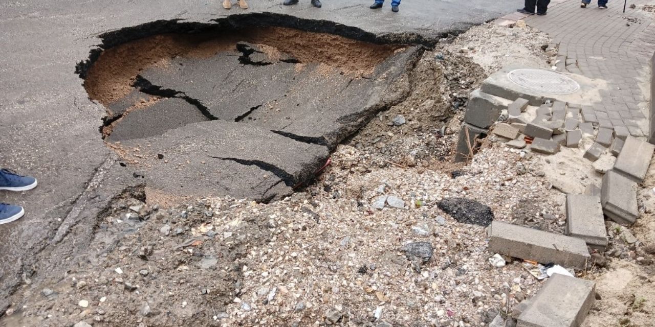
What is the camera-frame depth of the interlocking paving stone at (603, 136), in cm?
376.6
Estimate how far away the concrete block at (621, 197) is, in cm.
316.2
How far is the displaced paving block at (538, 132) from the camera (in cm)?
387.3
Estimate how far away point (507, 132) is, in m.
4.043
